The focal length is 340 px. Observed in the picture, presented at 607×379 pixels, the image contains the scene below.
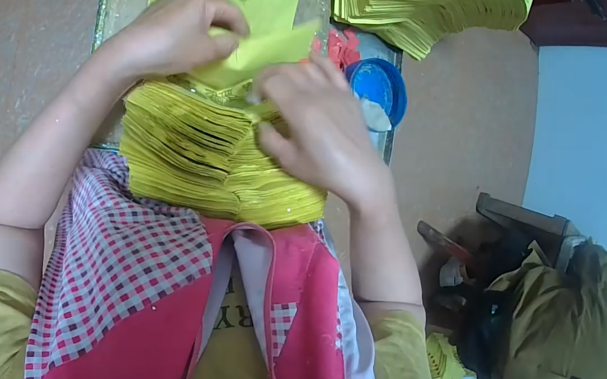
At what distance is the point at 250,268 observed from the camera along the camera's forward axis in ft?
0.87

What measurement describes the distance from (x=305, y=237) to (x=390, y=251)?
92 millimetres

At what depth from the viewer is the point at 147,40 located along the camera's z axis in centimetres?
22.0

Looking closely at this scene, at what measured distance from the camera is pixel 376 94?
54.6cm

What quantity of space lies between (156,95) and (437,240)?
116.7cm

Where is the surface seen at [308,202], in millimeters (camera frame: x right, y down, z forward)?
(6, 14, 369)

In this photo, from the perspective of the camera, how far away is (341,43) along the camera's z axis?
0.49 metres

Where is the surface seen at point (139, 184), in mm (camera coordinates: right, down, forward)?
(-153, -5, 295)

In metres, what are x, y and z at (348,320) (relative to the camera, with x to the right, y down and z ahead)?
(0.043, 0.109, 0.278)

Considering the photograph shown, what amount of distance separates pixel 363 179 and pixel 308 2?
307mm

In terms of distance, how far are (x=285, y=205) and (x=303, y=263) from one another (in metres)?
0.09

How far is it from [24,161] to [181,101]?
0.495 ft

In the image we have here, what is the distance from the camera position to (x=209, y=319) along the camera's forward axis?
230 mm

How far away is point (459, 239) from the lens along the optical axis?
139.1cm

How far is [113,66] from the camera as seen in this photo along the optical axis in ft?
0.70

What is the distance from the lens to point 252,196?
340mm

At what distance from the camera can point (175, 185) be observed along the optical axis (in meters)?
0.31

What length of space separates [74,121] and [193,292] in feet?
0.53
